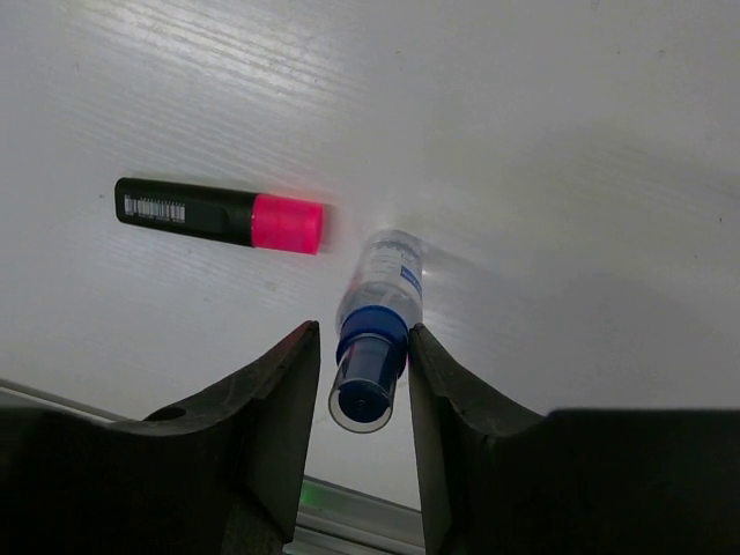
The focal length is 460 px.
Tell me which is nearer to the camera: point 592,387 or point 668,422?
point 668,422

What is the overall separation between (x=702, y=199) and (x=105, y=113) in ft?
0.97

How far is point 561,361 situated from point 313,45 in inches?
8.12

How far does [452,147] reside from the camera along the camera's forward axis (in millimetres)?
218

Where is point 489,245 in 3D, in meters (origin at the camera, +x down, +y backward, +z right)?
(-0.015, -0.232, 0.056)

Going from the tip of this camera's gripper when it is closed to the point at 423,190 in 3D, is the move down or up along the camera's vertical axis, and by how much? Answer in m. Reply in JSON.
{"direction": "up", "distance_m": 0.061}

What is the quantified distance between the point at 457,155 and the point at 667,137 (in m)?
0.10

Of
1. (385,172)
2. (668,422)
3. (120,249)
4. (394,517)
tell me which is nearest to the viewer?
(668,422)

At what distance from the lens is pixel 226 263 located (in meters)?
0.24

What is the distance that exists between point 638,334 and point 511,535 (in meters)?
0.23

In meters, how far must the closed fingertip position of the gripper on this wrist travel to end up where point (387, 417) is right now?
0.03

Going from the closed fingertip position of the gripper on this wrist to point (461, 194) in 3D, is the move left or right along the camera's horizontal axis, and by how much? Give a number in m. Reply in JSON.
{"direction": "right", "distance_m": 0.046}

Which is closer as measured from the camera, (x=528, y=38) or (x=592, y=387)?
(x=528, y=38)

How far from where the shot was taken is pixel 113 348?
0.876ft

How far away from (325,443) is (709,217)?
24.4 cm

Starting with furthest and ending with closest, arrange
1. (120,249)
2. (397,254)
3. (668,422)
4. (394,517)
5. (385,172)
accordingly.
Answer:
(394,517) → (120,249) → (385,172) → (397,254) → (668,422)

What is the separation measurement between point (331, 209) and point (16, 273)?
0.19 meters

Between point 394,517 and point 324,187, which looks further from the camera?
point 394,517

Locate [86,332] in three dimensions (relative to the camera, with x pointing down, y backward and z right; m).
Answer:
(0.034, -0.265, -0.173)

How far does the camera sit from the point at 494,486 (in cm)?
5.0

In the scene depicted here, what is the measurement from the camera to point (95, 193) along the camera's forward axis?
237 mm

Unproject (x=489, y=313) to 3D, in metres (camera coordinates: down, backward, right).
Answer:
(0.021, -0.244, 0.059)

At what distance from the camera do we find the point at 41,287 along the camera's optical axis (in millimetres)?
257

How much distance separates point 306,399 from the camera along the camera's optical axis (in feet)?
0.42

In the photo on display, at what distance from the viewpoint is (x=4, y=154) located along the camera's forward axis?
233mm

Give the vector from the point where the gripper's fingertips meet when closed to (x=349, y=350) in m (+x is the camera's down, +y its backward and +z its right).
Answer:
(0.004, 0.013, -0.003)

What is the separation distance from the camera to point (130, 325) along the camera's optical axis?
261 millimetres
